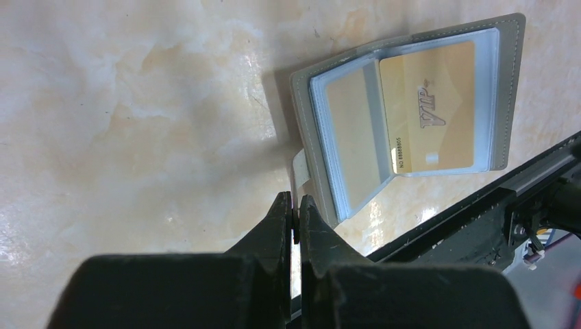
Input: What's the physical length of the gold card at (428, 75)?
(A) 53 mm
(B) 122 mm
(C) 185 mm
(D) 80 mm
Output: (D) 80 mm
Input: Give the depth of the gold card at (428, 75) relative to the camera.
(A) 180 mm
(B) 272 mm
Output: (A) 180 mm
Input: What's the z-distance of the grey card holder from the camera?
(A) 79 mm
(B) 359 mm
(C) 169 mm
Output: (C) 169 mm
